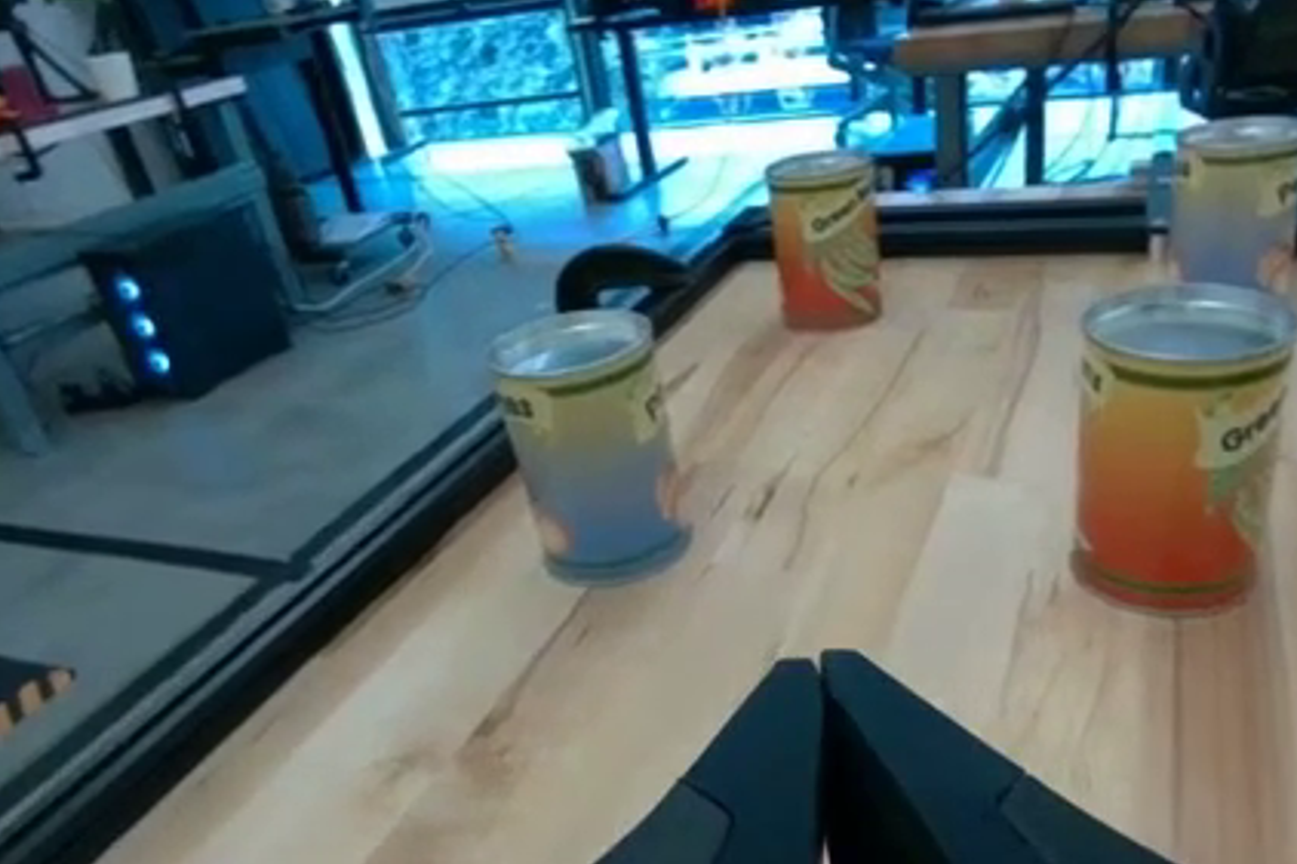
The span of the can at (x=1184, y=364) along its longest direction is 11 cm.
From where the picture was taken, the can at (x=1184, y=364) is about 31 cm away.
